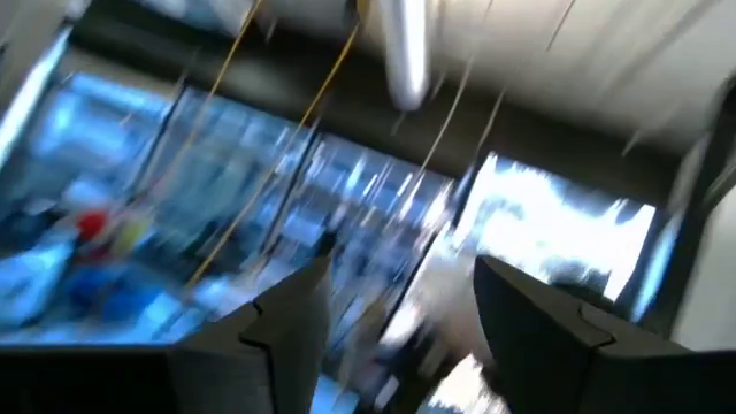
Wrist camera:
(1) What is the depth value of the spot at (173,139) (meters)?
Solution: 3.57
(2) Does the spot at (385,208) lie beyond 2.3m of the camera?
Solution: Yes
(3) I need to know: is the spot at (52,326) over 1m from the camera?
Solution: Yes
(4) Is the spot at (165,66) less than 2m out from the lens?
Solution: No
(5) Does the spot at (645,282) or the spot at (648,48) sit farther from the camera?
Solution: spot at (645,282)
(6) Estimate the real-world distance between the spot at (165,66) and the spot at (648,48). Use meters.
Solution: 3.89
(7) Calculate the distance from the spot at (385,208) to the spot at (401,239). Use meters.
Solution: 0.32
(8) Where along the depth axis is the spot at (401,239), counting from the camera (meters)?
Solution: 3.33
